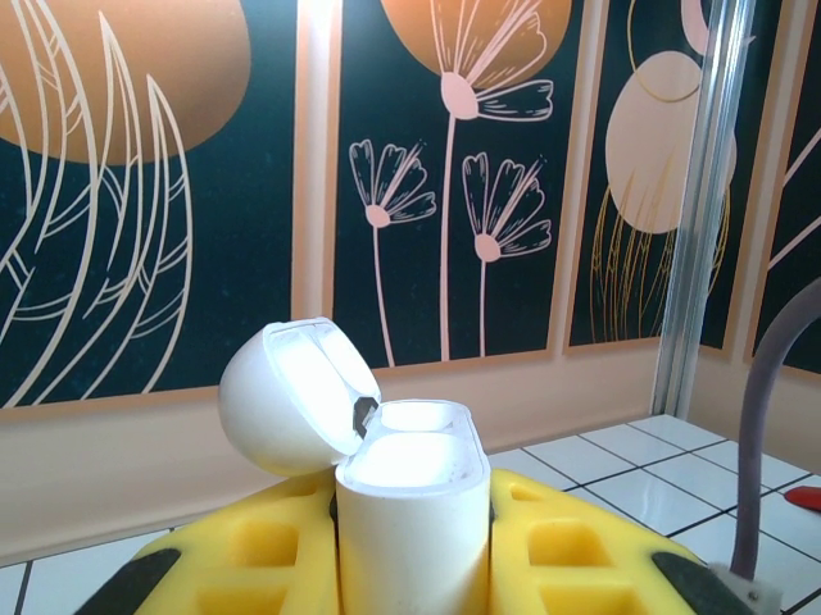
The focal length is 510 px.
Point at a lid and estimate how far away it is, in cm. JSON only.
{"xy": [300, 396], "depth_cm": 7.8}
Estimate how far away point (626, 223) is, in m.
0.718
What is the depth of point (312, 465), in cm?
7.8
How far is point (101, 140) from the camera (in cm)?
39.7
